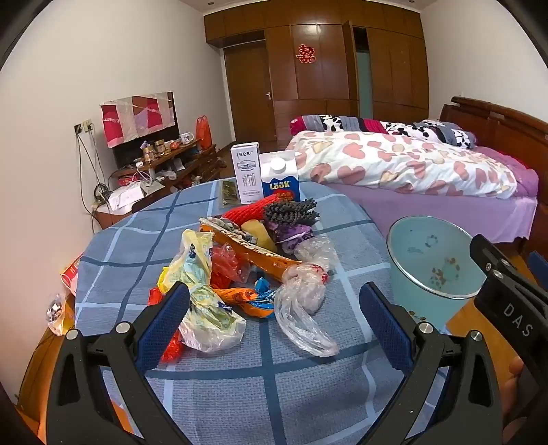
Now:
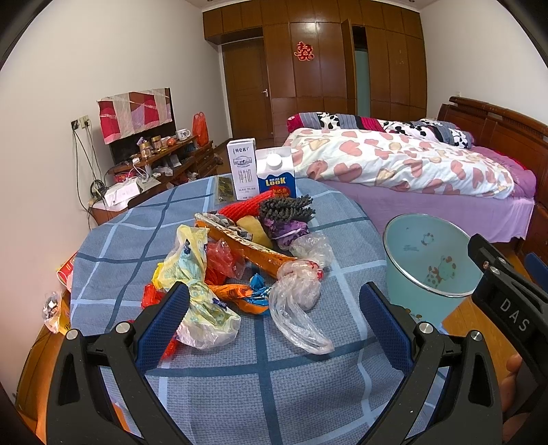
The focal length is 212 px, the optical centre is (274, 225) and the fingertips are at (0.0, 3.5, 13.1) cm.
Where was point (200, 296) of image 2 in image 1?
[205, 300]
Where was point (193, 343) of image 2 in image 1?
[199, 347]
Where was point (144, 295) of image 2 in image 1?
[150, 299]
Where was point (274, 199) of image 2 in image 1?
[278, 202]
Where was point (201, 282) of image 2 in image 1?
[206, 286]
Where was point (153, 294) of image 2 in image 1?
[158, 298]
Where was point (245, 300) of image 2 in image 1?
[250, 303]
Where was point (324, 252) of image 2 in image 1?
[329, 255]
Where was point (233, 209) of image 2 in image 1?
[237, 213]
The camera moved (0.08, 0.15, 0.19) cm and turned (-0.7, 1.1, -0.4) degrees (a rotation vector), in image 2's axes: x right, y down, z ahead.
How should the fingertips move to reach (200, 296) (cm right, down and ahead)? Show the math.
Same point in image 1: (205, 300)
Lens distortion: small
Without the rotation = (205, 300) rotated by (0.7, -1.1, 0.4) degrees = (200, 297)
Disparity in y = 297 - 296 = 1 px, too small to triangulate
Depth by eye ~ 19.2 cm
Right of the camera ~ -7.4 cm
Down from the camera ~ 7.1 cm
From the fingertips = (right, down, depth) - fingertips = (-7.4, 7.1, 19.2) - (0.0, 3.5, 13.1) = (-7.4, 3.6, 6.1) cm
Between the fingers? no
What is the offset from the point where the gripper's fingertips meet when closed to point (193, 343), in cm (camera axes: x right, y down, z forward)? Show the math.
Same point in image 1: (199, 347)
Lens distortion: too large to triangulate
Depth by eye ~ 17.5 cm
Right of the camera ~ -8.0 cm
Down from the camera ~ 11.8 cm
From the fingertips = (right, down, depth) - fingertips = (-8.0, 11.8, 17.5) - (0.0, 3.5, 13.1) = (-8.0, 8.3, 4.4) cm
Between the fingers? no
